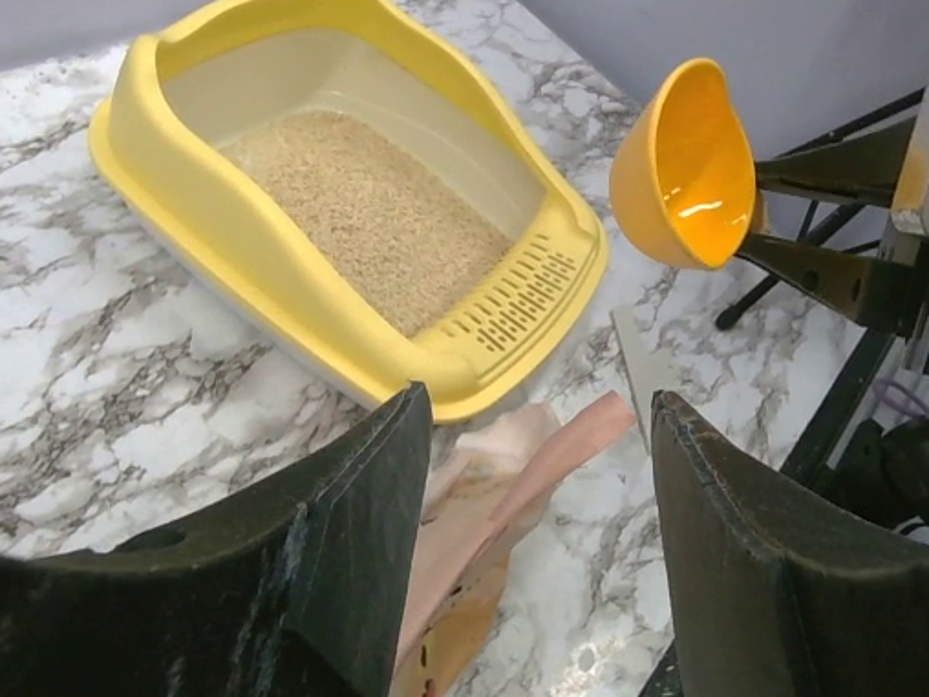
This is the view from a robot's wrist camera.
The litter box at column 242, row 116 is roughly 0.347 m across.
